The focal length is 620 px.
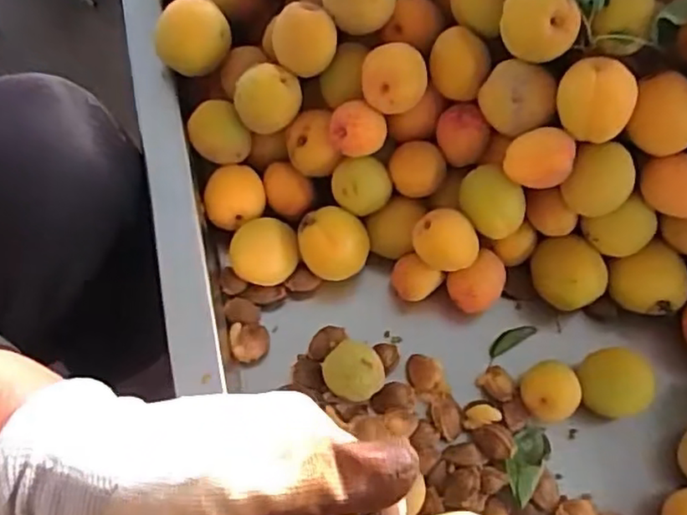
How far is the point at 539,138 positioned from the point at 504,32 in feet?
0.198

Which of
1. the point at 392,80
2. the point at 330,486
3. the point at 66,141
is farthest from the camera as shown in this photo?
the point at 392,80

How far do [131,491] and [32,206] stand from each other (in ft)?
0.562

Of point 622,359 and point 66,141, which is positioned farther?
point 622,359

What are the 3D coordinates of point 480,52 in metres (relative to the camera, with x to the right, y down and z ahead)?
(0.078, -0.117, 0.349)

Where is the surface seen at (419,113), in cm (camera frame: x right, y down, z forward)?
(4.6, -8.8, 37.4)

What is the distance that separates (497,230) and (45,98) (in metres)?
0.249

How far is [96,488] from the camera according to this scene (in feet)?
0.637

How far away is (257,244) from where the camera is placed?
0.371 meters

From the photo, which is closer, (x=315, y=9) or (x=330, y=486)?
(x=330, y=486)

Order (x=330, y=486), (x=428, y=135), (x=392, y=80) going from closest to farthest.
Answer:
(x=330, y=486) → (x=392, y=80) → (x=428, y=135)

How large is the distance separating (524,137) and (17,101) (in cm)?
25.9

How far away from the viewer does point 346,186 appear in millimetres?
362

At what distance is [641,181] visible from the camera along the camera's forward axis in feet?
1.138

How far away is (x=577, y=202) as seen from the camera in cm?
35.1

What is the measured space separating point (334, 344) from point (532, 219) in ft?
0.465

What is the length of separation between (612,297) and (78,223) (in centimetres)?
31.1

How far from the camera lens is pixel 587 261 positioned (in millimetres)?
362

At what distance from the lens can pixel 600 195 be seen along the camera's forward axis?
345 millimetres

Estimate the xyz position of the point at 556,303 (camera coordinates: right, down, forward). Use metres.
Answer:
(0.131, 0.029, 0.378)

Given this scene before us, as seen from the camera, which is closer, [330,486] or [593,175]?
[330,486]

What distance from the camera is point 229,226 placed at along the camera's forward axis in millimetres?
381

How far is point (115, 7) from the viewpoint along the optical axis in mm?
976
